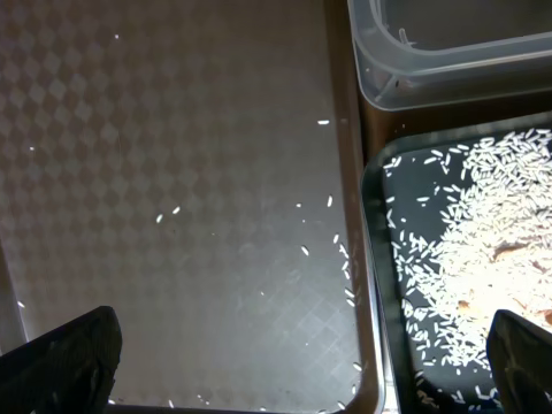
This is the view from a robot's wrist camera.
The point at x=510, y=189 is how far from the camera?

About 19.5 centimetres from the camera.

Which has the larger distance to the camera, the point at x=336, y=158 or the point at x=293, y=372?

I think the point at x=293, y=372.

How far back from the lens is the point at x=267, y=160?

The depth is 23.2 centimetres.

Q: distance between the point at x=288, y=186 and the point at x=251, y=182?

~2.4 centimetres

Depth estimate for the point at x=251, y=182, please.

It's roughly 23.7 centimetres from the lens.

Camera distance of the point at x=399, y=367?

The point at x=399, y=367 sits about 22.1 centimetres away.

